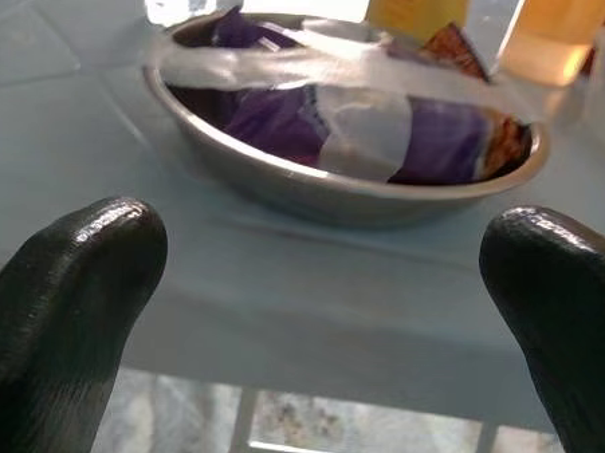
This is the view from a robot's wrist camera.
Q: Point to the bowl, then give the depth in cm. Format: JSON
A: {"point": [298, 184], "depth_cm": 17.0}
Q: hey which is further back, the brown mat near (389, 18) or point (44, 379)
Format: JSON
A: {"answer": null}
